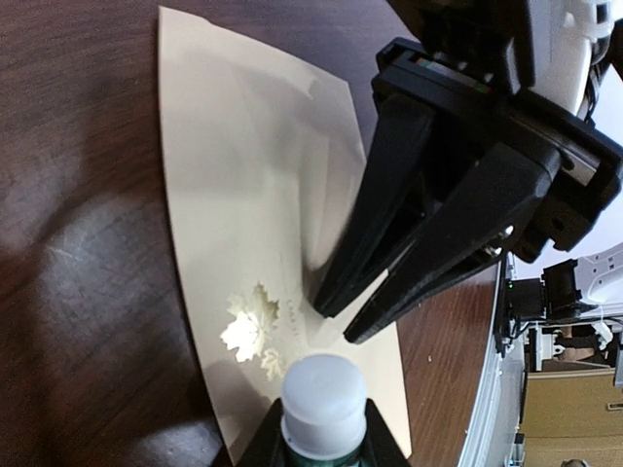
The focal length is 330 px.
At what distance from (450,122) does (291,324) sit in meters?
0.086

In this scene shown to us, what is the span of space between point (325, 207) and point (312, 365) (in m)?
0.080

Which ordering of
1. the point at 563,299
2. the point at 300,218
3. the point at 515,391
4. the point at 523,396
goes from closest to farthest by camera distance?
the point at 300,218
the point at 563,299
the point at 515,391
the point at 523,396

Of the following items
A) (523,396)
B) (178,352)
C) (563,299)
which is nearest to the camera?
(178,352)

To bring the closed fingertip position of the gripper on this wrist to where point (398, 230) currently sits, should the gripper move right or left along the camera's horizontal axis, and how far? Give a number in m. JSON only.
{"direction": "right", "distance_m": 0.030}

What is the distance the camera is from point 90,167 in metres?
0.064

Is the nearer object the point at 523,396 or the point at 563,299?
the point at 563,299

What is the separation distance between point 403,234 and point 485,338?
0.994ft

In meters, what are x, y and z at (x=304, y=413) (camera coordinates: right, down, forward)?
(-0.003, 0.031, 0.055)

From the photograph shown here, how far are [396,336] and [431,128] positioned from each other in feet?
0.374

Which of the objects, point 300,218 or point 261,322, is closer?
point 261,322

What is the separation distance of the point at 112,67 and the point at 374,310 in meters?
0.106

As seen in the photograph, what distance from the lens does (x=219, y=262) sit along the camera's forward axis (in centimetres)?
9.1

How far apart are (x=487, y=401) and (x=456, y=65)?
395mm

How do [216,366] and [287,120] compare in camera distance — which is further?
[287,120]

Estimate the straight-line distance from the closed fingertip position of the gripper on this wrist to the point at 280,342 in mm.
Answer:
27

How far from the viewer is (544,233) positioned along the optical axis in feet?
0.364

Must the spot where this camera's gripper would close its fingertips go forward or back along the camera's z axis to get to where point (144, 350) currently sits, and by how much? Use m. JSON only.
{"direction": "back", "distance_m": 0.023}

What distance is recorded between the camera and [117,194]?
7.0cm

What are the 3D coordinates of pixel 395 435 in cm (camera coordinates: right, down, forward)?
(4.2, 10.7, 15.8)

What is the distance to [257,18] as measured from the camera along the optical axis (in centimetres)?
11.6

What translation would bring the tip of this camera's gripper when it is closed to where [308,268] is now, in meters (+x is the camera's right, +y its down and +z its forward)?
(-0.006, -0.044, 0.028)

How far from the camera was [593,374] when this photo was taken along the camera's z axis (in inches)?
73.96

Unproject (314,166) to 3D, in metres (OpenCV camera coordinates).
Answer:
(-0.002, -0.031, 0.132)

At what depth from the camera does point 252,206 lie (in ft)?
0.339

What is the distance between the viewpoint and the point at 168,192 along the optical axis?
8.1 centimetres

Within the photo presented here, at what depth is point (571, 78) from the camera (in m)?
0.071
